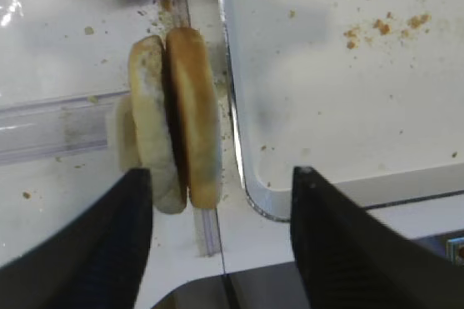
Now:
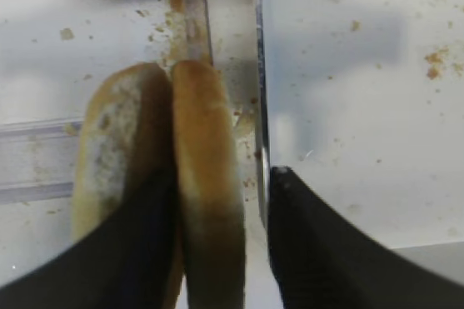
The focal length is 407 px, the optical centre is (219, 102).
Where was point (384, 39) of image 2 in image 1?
[313, 22]
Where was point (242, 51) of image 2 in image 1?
[214, 36]
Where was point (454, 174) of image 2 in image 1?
[377, 120]
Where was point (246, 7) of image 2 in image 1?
[214, 5]
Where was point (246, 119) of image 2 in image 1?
[221, 86]
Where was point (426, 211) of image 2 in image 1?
[360, 150]
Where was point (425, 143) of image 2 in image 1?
[352, 98]
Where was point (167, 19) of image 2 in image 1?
[160, 16]
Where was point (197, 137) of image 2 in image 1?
[183, 62]
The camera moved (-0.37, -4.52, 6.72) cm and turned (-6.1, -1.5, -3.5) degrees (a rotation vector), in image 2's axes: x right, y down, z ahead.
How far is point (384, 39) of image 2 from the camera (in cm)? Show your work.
Same point in image 1: (313, 22)
Lens distortion: small
Without the rotation = (313, 22) rotated by (6.1, 1.5, 3.5) degrees = (333, -18)
Disparity in y = -18 - 39 = -57 px
Pixels from centre = -18 - 102 = -120 px
Depth = (focal length * move down - pixels from centre * move ahead) / disparity = (407 * (-4.52) - (-120) * 6.72) / (-57) = (-1839.64 - (-806.4)) / (-57) = -1033.24 / (-57) = 18.1 cm
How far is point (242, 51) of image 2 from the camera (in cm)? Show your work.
Same point in image 1: (214, 36)
Lens distortion: small
Without the rotation = (214, 36) rotated by (6.1, 1.5, 3.5) degrees = (230, -9)
Disparity in y = -9 - 51 = -60 px
Pixels from centre = -9 - 102 = -111 px
Depth = (focal length * move down - pixels from centre * move ahead) / disparity = (407 * (-4.52) - (-111) * 6.72) / (-60) = (-1839.64 - (-745.92)) / (-60) = -1093.72 / (-60) = 18.2 cm
